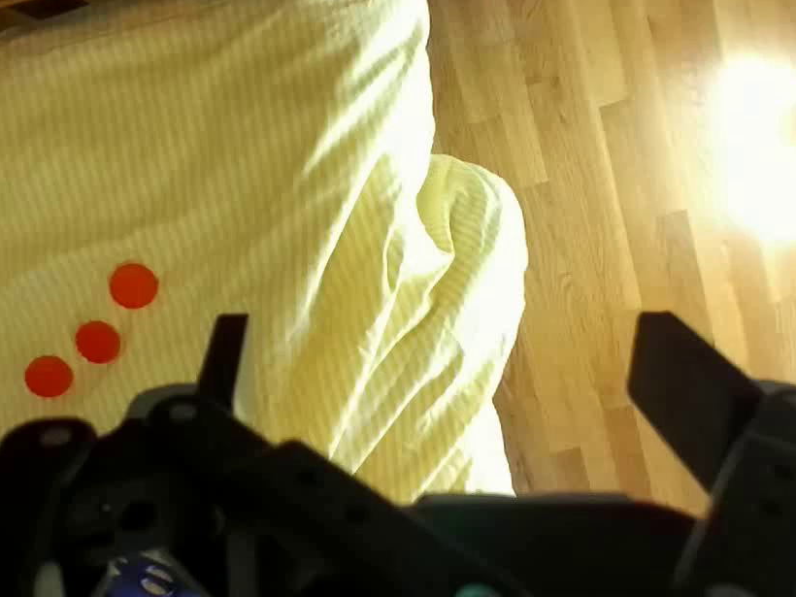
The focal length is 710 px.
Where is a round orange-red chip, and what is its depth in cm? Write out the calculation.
Location: (48, 375)
Endpoints: (24, 376), (72, 376)
Size in the image = 72 − 24 = 48 px
Real size ≈ 3.5 cm
Depth = focal length × real size / size in the image = 710 × 3.5 / 48 = 51.8 cm
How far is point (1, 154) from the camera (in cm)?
48.7
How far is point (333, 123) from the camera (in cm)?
47.5
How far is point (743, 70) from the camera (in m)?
1.25
